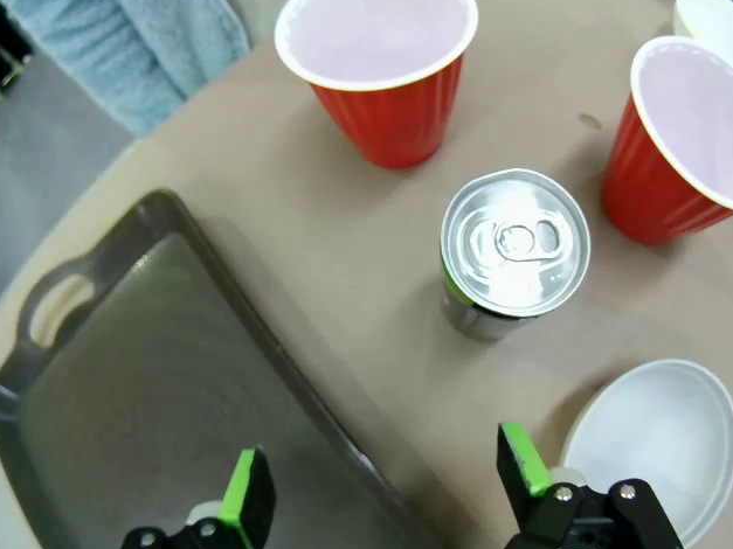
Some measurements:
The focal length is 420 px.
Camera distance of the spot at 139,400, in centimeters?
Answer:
22.9 centimeters.
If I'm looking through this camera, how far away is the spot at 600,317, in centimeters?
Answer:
23.6 centimeters.
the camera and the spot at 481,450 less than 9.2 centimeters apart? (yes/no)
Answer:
No.
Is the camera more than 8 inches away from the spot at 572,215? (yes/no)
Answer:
No.
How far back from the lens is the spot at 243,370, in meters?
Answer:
0.231 meters.
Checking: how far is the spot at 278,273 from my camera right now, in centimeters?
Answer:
24.8 centimeters.
